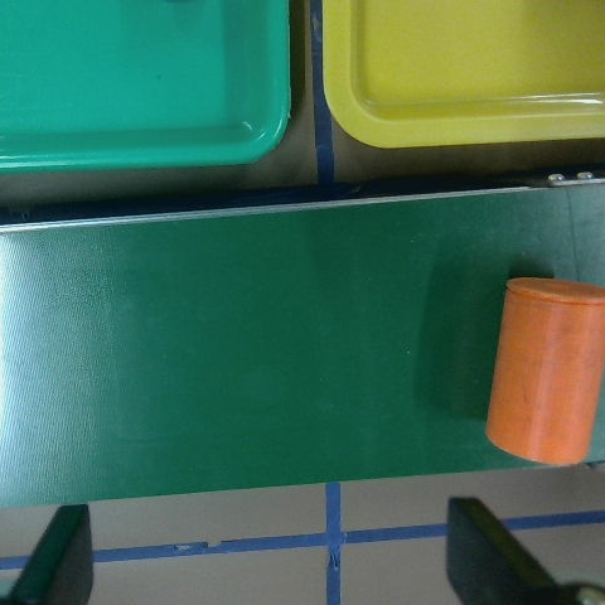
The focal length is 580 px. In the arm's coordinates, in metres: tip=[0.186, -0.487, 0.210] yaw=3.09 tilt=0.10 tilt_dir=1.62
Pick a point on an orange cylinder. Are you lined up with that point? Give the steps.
Orange cylinder: pixel (556, 320)
Spot straight below the gripper: (243, 363)
Offset right in the picture ≈ 0.144 m
Offset up in the picture ≈ 0.026 m
Picture right, in the arm's axes = (cos(yaw), sin(yaw)) = (cos(3.09), sin(3.09)) = (-0.999, 0.052)
Picture up, in the arm's axes = (-sin(yaw), cos(yaw)) = (-0.052, -0.999)
Move = offset right · picture right + offset up · picture up = 0.144 · (-0.999, 0.052) + 0.026 · (-0.052, -0.999) = (-0.145, -0.018) m
New position = tip + move = (0.186, -0.487) + (-0.145, -0.018) = (0.041, -0.505) m
Distance to move = √((-0.145)² + (-0.018)²) = 0.146 m
Lined up (within 0.02 m)? 0.146 ≥ 0.02, so no
